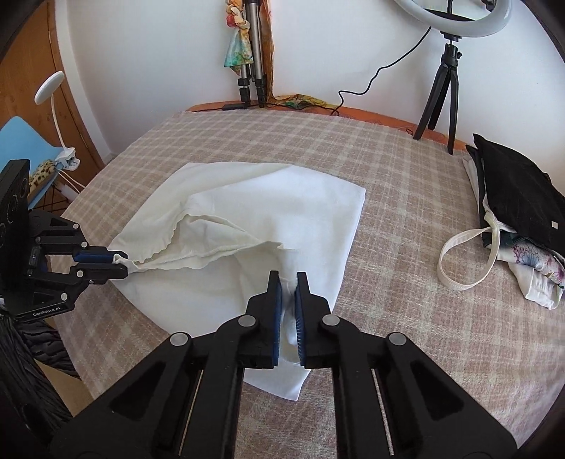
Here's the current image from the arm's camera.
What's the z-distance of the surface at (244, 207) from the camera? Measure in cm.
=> Close to 19.7 cm.
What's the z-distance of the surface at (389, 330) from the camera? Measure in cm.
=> Close to 14.1 cm.
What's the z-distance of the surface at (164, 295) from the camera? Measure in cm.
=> Close to 16.9 cm.
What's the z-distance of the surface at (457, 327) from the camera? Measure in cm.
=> Close to 12.7 cm.
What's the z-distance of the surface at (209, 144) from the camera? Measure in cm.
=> Close to 36.1 cm.
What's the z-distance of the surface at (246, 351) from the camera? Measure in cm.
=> Close to 6.5 cm.
